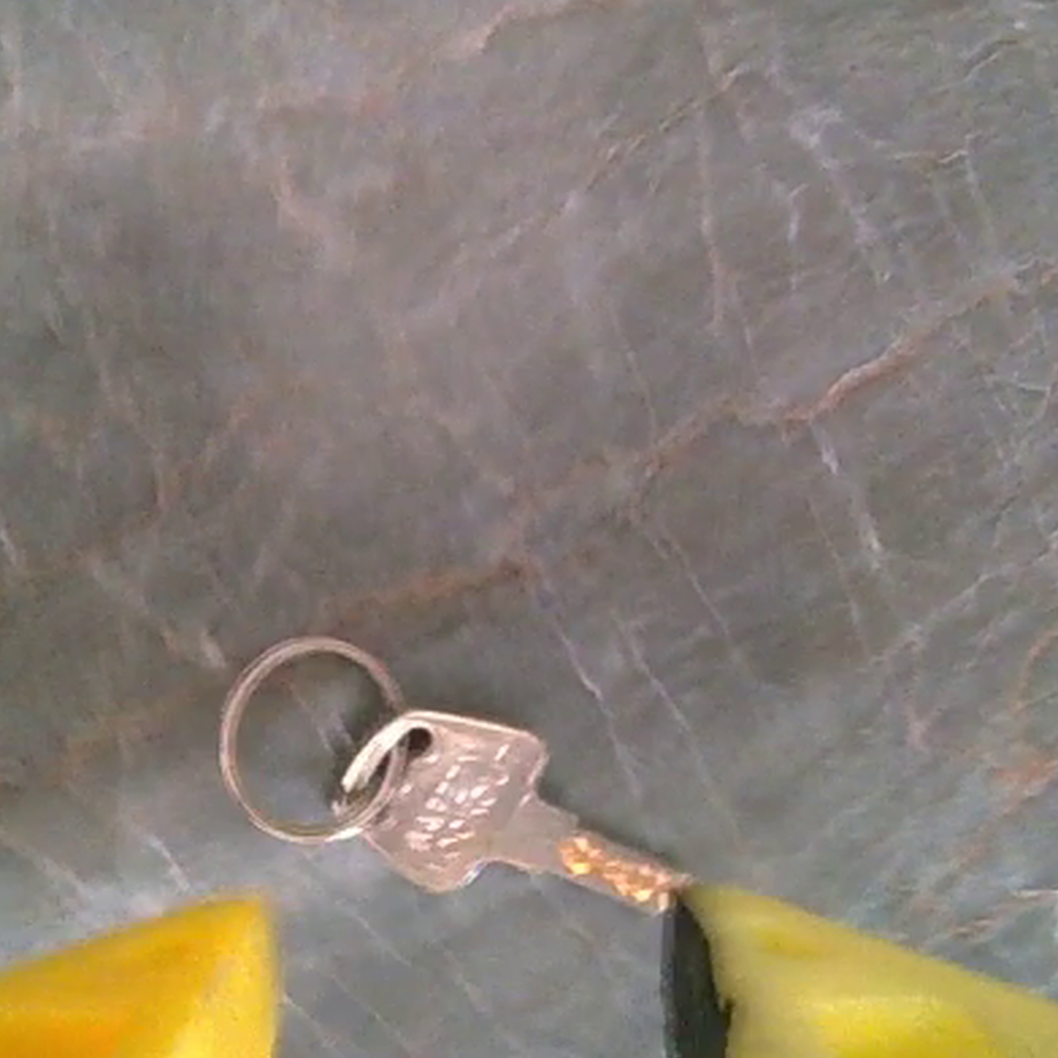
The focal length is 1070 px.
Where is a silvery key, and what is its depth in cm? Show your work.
Position in the image: (483, 807)
Opposite edges: (411, 881), (490, 724)
Span in the image = sqrt((490 - 411)^2 + (881 - 724)^2) = 176 px
True span: about 2.2 cm
Depth = focal length * true span / span in the image = 1070 * 2.2 / 176 = 13.4 cm
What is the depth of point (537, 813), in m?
0.136
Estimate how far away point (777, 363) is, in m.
0.135
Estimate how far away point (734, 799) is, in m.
0.146
